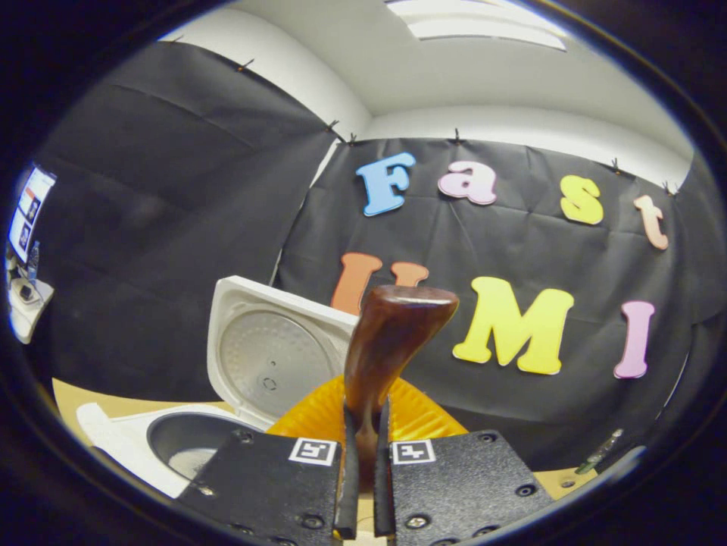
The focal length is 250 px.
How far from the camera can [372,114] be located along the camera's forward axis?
2293 mm

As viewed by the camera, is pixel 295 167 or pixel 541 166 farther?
pixel 295 167

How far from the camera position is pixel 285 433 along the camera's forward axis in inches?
3.04

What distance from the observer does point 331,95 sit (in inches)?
69.94

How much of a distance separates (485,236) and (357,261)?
500mm

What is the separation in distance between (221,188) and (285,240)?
40.9cm

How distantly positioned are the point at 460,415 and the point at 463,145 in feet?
4.233

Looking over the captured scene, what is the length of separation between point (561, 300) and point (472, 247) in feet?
1.279

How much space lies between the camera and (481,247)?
2.626 feet

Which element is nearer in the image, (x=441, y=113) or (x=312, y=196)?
(x=312, y=196)

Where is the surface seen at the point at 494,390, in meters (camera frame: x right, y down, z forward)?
(0.385, 0.387, 0.562)

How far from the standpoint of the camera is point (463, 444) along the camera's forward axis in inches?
2.35

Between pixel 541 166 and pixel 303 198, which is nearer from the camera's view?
pixel 541 166

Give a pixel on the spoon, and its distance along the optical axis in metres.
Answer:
(394, 334), 0.079 metres

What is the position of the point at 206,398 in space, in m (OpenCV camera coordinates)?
(-0.633, 0.563, 0.700)

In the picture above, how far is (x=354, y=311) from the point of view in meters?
0.865

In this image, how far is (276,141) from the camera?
3.273 ft

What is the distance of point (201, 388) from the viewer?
700 millimetres
